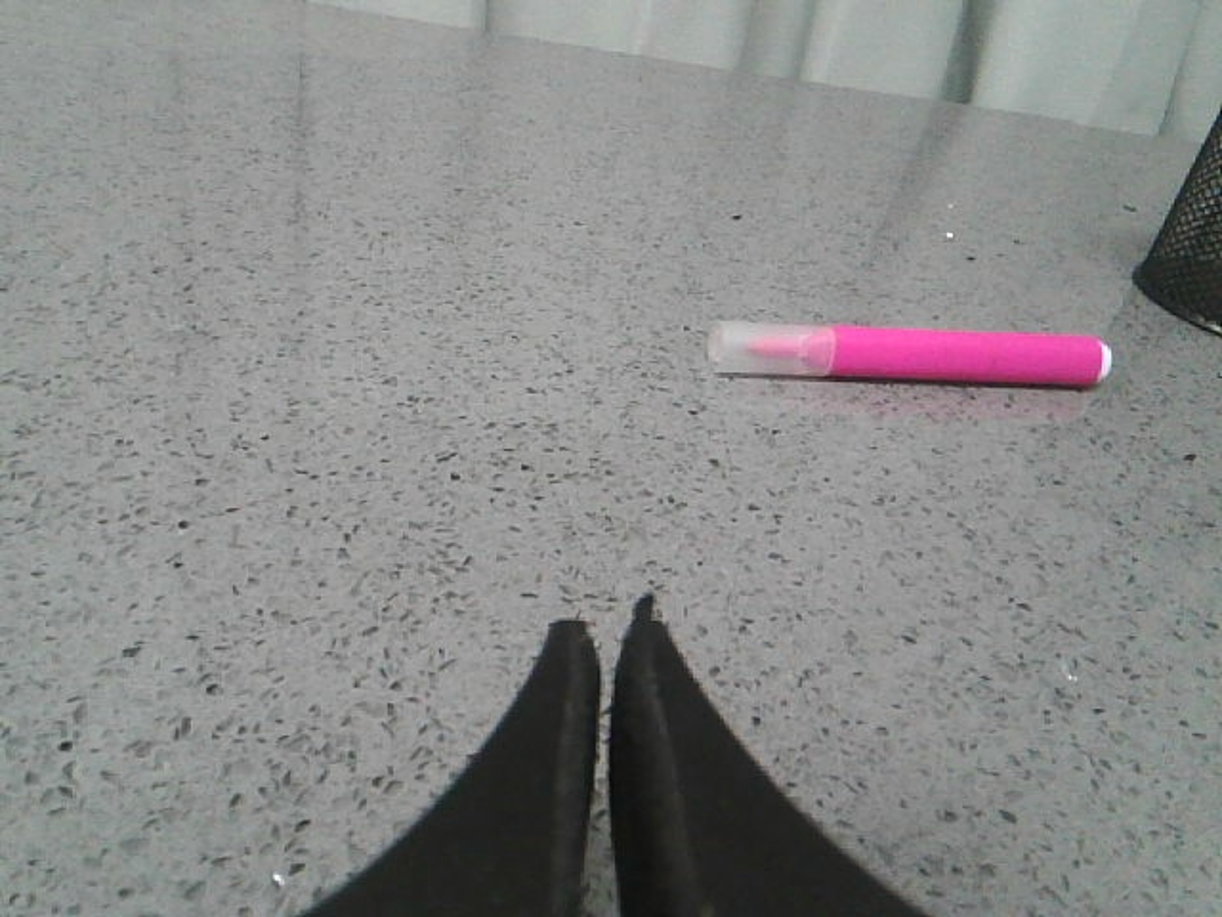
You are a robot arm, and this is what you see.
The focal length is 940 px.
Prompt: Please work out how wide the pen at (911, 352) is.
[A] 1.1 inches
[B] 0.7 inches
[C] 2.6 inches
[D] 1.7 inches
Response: B

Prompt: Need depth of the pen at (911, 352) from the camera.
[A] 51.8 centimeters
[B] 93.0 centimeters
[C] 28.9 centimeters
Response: C

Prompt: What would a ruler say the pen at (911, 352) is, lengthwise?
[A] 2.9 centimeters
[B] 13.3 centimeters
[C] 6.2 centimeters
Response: B

